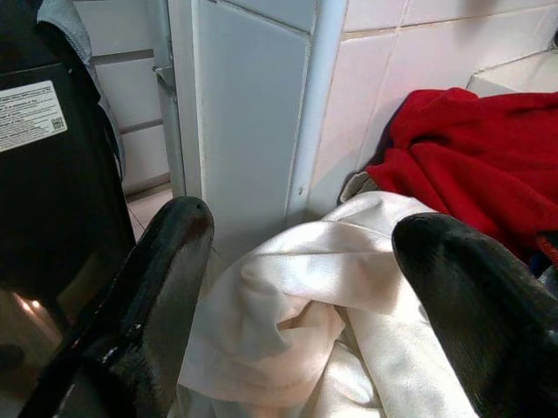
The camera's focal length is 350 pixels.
Question: Along the viewing direction, how far away is the spot at pixel (217, 93)? Answer in millimetres. Leave out the unit.
Answer: 274

Question: Which lies at a shorter distance from the camera: the spot at pixel (303, 28) or the spot at pixel (423, 375)?
Answer: spot at pixel (423, 375)

Question: Do you think the spot at pixel (105, 239) or the spot at pixel (303, 315) is closer to the camera?
Answer: spot at pixel (303, 315)

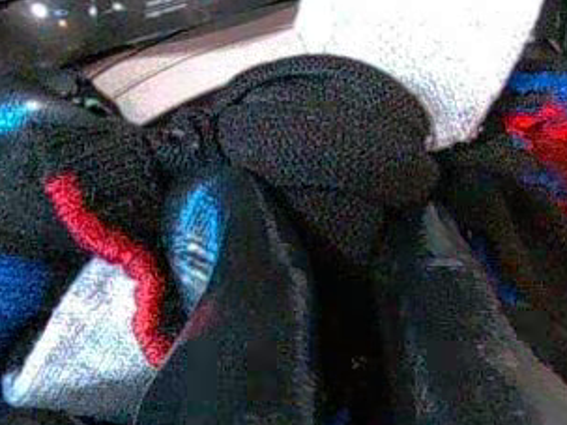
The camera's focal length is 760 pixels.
Question: Along the viewing direction, how far away is the spot at pixel (279, 405)? Answer in millimetres. Leave out the unit.
Answer: 61

Question: Which lies at a shorter distance from the camera: the spot at pixel (247, 399) or the spot at pixel (199, 205)?
Answer: spot at pixel (247, 399)

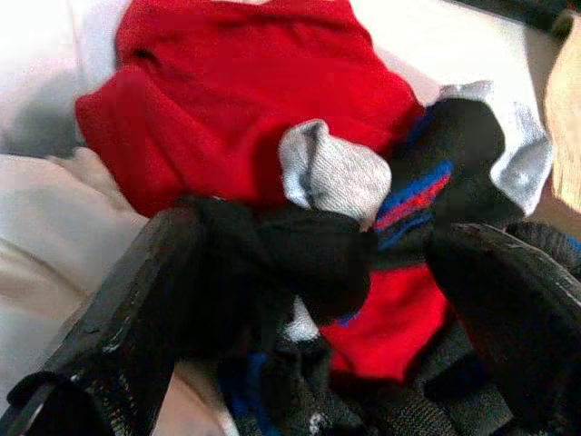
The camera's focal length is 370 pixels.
Question: Along the viewing direction, how far away is the spot at pixel (367, 44)? Answer in millimetres. Leave out the unit.
Answer: 191

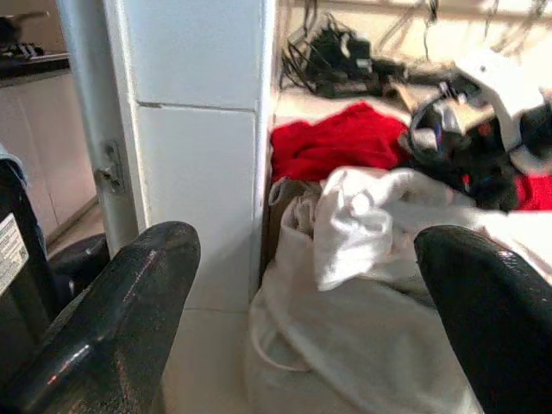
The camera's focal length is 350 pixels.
Question: Along the viewing direction, how far away is the spot at pixel (473, 187)? Answer in millimetres. Leave out the unit.
Answer: 321

